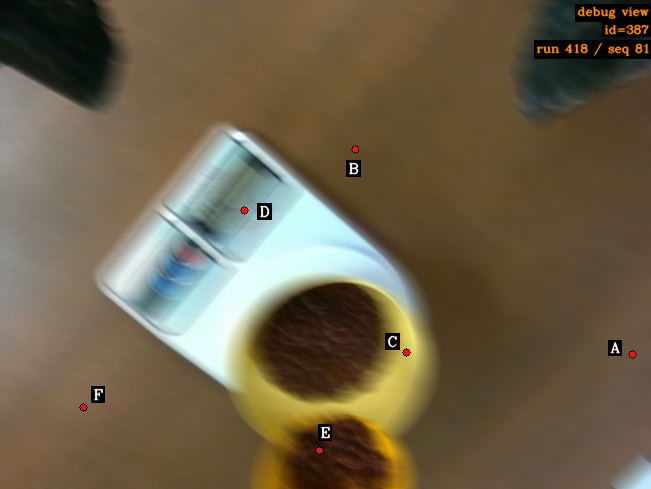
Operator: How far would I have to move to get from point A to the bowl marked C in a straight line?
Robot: Just about 0.240 m.
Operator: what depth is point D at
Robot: It's roughly 0.306 m from the lens.
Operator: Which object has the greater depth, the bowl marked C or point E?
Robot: The bowl marked C.
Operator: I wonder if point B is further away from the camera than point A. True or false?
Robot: False.
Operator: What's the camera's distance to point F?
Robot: 0.348 m, roughly.
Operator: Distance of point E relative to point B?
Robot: My estimate is 0.205 m.
